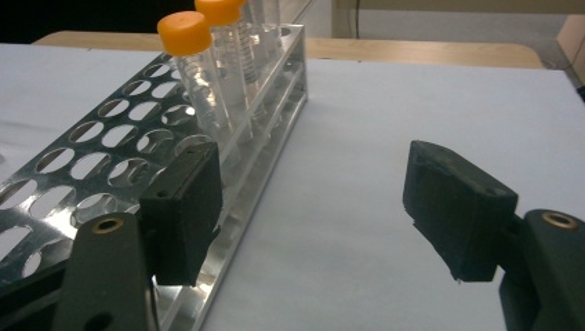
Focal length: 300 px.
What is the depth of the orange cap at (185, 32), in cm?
12.0
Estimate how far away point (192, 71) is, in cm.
13.5
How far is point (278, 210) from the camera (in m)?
0.211
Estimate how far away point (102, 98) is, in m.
0.344
